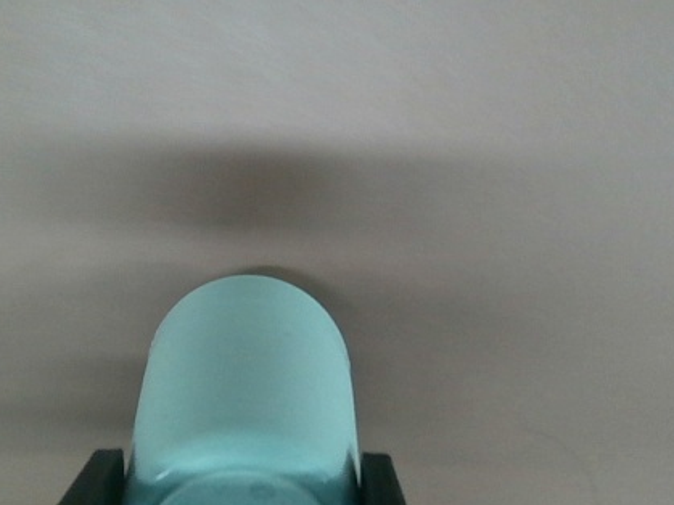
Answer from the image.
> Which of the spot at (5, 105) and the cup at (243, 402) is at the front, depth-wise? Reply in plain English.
It's the cup at (243, 402).
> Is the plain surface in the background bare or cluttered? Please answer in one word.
Bare
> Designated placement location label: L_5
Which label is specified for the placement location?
The specified placement location label is L_5.
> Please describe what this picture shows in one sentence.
A smooth, pale mint-green object with a rounded end is positioned between two dark gripper fingers against a plain greyish surface marked by soft shadows.
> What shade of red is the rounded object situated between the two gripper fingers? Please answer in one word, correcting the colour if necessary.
Mint-green
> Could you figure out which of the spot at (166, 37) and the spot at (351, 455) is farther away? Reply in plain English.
I'd go with the spot at (166, 37).
